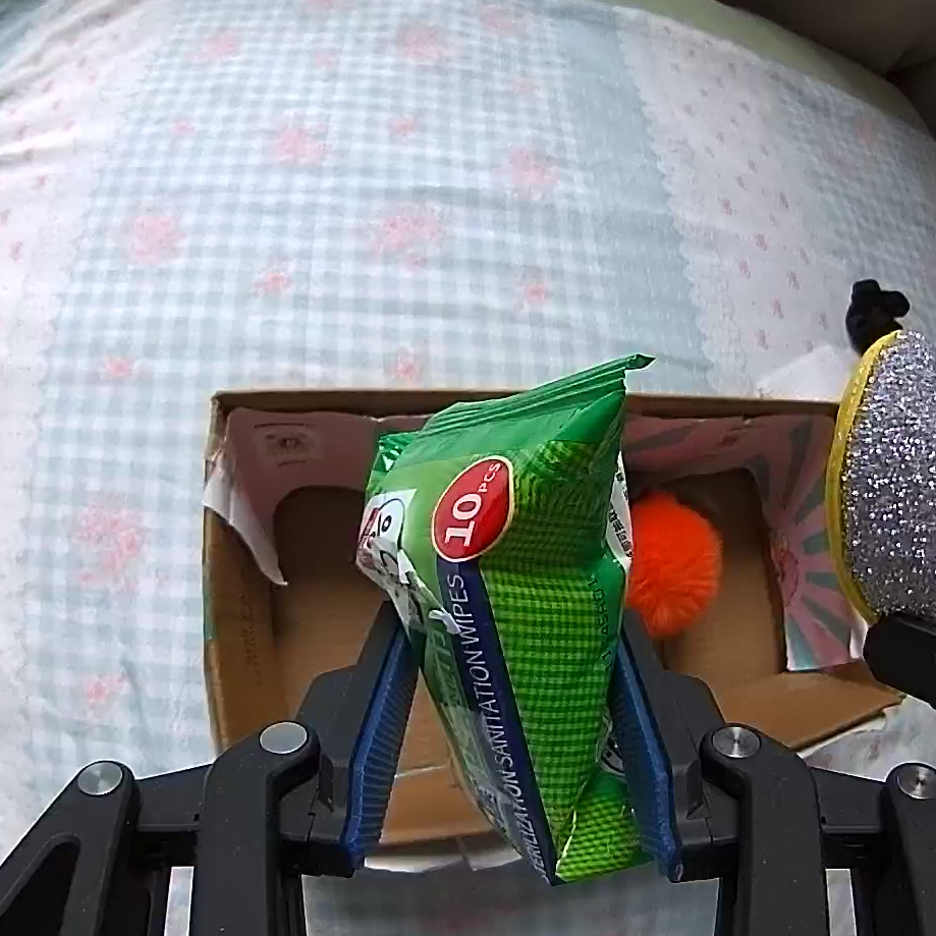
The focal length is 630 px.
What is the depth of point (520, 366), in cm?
37.5
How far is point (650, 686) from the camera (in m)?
0.093
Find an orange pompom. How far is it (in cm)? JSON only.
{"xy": [673, 570], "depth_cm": 29.4}
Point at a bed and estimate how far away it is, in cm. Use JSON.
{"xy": [329, 178], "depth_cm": 38.1}
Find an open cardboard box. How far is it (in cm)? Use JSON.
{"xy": [240, 614], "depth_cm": 23.1}
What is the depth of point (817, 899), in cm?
4.9
